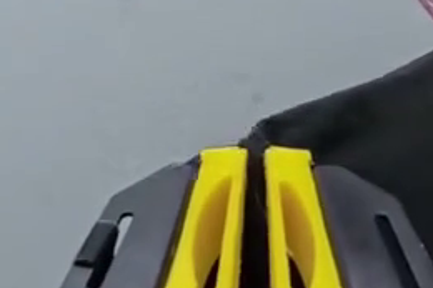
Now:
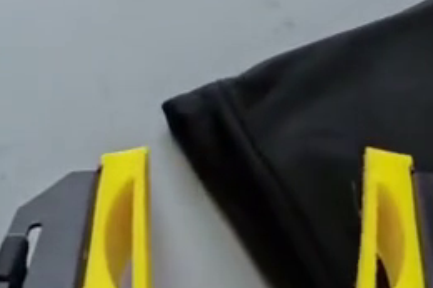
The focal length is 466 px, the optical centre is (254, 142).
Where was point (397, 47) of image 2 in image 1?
[372, 126]
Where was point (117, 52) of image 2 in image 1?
[59, 149]
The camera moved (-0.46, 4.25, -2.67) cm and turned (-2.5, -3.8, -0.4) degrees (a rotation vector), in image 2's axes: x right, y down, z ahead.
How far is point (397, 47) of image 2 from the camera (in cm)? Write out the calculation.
Same point in image 1: (372, 126)
Lens distortion: too large to triangulate
Depth by eye ≈ 30.5 cm
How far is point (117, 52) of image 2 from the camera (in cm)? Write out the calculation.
Same point in image 1: (59, 149)
Lens distortion: too large to triangulate
Depth by eye ≈ 24.6 cm
